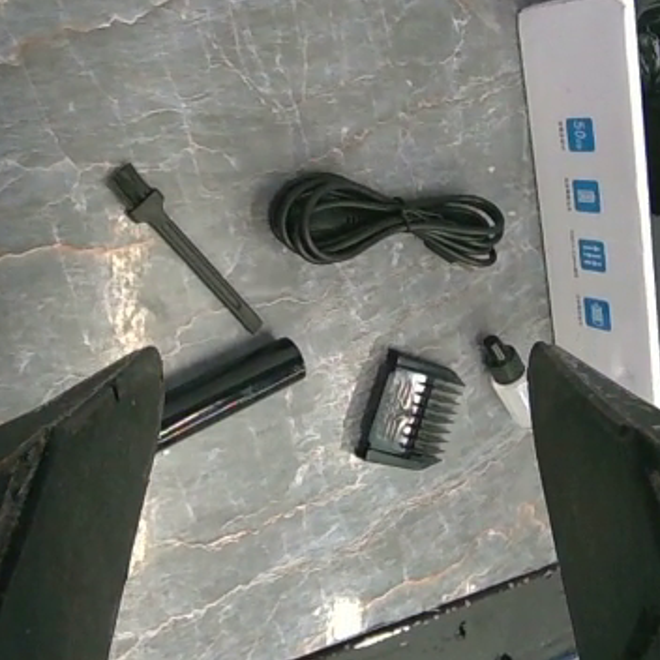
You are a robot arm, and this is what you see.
Operator: The arm nudges the small bottle at column 501, row 366 directly toward the black tube. In which image direction does the small bottle at column 501, row 366 move, right or left?
Robot: Left
Operator: Which horizontal direction in the camera image points from the black tube toward the small bottle at column 501, row 366: right or left?
Robot: Right
